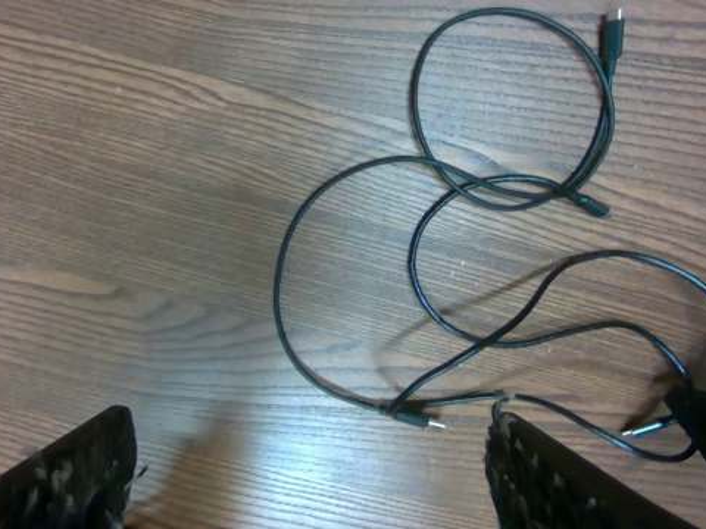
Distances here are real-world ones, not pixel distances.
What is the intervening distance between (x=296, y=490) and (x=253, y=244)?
206 mm

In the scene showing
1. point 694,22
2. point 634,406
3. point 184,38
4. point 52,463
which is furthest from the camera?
point 634,406

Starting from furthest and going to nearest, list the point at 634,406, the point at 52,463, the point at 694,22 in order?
the point at 634,406, the point at 694,22, the point at 52,463

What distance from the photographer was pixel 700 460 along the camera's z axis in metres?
0.41

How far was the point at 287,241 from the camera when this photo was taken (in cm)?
34.7

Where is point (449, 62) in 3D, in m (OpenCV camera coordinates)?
(0.065, -0.139, 0.333)

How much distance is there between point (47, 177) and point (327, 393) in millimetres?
262

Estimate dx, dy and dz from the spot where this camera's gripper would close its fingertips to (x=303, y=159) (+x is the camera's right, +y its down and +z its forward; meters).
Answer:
(-0.027, -0.109, 0.243)

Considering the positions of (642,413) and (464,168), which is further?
(642,413)

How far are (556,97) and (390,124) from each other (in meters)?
0.12

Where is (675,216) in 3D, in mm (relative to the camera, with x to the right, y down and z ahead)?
(235, -35, 365)

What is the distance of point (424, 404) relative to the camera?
380 millimetres

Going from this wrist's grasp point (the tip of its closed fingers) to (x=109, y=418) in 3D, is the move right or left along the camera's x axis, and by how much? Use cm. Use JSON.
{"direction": "left", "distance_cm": 3.6}

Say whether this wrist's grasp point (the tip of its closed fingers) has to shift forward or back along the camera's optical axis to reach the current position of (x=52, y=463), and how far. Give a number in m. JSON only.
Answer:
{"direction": "back", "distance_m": 0.030}

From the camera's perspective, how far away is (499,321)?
1.219ft

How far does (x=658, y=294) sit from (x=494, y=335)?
0.13 meters

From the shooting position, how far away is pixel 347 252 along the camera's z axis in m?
0.35

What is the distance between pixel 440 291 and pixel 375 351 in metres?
0.07

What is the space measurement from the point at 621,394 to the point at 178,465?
357 millimetres

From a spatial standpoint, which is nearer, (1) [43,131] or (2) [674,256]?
(1) [43,131]

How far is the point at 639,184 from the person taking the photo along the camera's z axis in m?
0.36

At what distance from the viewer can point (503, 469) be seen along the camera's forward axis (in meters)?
0.09

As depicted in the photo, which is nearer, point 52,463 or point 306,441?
point 52,463

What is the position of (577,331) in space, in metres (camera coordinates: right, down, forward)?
(0.170, 0.051, 0.377)

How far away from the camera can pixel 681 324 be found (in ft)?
1.25

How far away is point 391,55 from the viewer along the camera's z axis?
329 millimetres

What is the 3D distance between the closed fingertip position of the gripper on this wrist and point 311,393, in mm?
286
